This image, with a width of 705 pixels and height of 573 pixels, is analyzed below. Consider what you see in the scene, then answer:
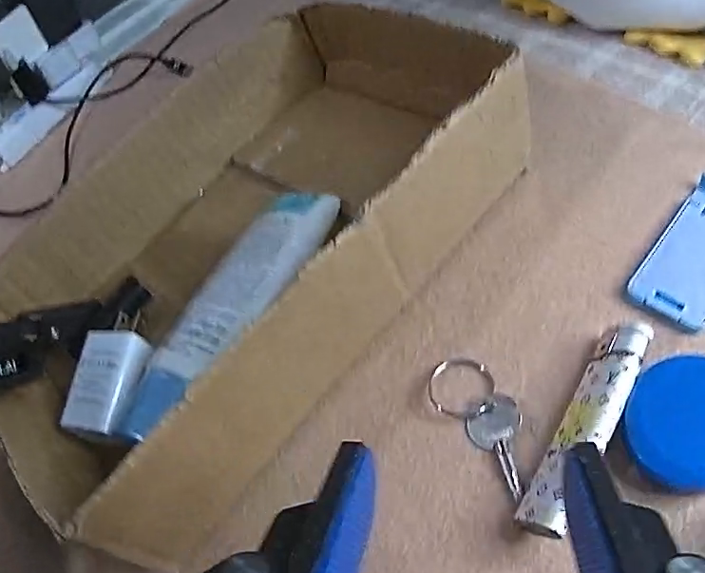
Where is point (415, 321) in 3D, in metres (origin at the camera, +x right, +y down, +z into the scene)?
(0.026, 0.014, 0.238)

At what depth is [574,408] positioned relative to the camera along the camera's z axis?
18.7cm

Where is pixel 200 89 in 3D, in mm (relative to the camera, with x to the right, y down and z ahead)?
(-88, -108, 307)

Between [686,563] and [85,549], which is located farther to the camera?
[85,549]

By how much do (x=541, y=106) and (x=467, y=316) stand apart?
0.137 metres

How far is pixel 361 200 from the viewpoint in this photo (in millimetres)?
277

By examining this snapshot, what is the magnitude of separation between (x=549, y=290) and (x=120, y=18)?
539mm

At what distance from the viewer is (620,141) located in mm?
262

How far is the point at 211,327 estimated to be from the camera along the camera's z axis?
0.222 m

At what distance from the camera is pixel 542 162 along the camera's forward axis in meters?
0.268

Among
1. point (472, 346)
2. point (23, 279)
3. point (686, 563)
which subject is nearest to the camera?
point (686, 563)

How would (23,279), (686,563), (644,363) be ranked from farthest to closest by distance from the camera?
(23,279) > (644,363) > (686,563)

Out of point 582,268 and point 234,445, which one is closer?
point 234,445

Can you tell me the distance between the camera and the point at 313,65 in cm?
34.5

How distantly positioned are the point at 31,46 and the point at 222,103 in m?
0.296

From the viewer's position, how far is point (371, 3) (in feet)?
1.405

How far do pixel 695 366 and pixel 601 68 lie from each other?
203 mm

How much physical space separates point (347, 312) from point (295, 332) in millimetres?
25

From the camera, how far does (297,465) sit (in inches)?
8.58

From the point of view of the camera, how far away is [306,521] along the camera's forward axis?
0.092 metres

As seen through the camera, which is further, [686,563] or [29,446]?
[29,446]

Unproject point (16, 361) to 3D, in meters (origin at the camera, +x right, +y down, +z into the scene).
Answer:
(-0.140, 0.029, 0.212)

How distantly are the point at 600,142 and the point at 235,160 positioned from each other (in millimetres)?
202
